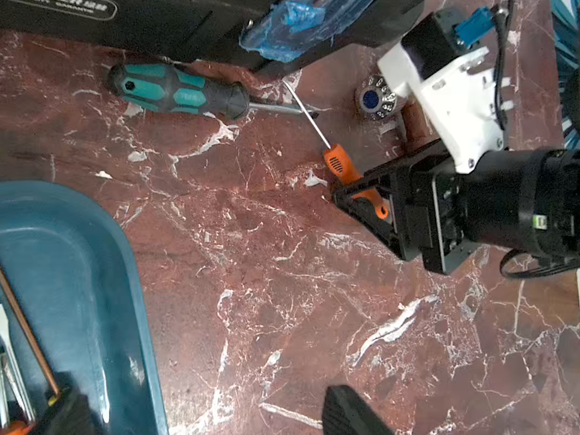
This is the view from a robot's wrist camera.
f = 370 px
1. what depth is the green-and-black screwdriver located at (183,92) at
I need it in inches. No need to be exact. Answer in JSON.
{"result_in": 9}
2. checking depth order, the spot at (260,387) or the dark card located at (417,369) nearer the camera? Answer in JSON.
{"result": null}
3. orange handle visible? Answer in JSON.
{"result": true}
